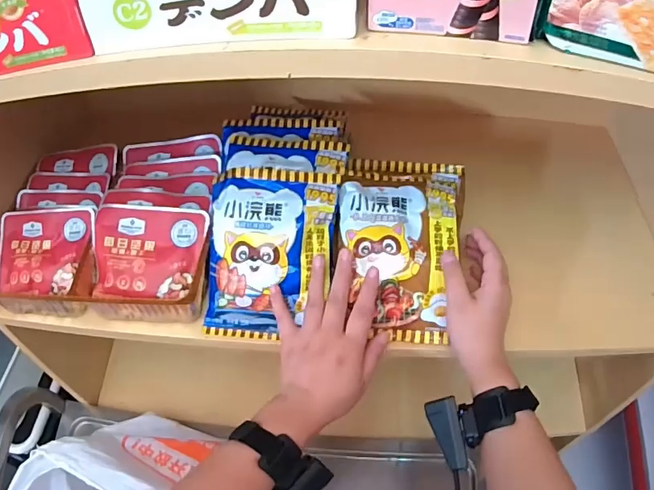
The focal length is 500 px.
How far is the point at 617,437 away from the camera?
84.7cm

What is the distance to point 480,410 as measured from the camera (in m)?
0.403

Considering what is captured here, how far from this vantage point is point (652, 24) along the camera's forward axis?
20.2 centimetres

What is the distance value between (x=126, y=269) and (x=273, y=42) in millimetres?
335

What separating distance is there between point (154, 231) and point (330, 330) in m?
0.217

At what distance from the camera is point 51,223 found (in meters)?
0.514

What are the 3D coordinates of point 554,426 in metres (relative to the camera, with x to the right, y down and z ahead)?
(0.378, 0.300, 0.724)

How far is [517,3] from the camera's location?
0.213 m

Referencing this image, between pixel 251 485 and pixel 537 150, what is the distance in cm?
56.4

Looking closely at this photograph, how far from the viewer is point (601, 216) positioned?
57.1 cm

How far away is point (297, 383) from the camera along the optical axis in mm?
431

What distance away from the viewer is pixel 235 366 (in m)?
0.738

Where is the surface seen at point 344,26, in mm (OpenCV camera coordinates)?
(8, -109, 231)

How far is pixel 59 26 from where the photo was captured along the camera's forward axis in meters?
0.226

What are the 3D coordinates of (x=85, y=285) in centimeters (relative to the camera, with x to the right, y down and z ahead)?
(-25.5, 4.2, 47.9)
